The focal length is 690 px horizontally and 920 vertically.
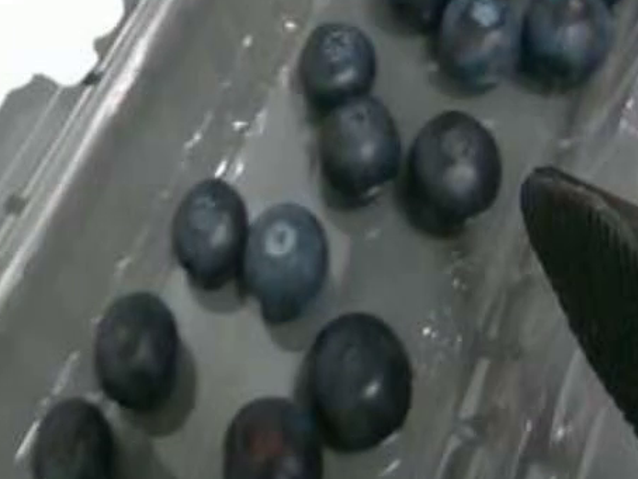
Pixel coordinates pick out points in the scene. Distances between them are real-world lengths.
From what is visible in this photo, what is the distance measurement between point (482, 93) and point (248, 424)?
0.09 metres

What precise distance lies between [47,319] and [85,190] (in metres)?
0.03

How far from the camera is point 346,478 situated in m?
0.14

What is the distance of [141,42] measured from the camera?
0.20 m

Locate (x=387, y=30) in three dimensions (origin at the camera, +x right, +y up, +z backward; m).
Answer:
(0.018, 0.043, -0.188)

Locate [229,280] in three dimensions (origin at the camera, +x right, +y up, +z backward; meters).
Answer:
(-0.021, -0.007, -0.162)

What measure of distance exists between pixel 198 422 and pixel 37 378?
0.04m

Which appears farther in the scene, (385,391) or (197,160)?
(197,160)

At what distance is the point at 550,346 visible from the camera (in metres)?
0.15

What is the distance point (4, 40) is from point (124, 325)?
0.10m

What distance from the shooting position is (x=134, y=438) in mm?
152

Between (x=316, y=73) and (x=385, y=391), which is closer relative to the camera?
(x=385, y=391)

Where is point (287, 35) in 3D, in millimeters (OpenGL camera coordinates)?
(-9, 43, -192)

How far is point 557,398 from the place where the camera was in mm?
149

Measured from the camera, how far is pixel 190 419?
6.02 inches

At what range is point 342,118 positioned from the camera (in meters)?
0.17

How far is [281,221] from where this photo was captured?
15.2 cm

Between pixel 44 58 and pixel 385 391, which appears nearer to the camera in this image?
pixel 385 391

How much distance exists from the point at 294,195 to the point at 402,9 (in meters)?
0.05

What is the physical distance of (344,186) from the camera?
16.5 cm

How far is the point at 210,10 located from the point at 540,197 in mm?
111
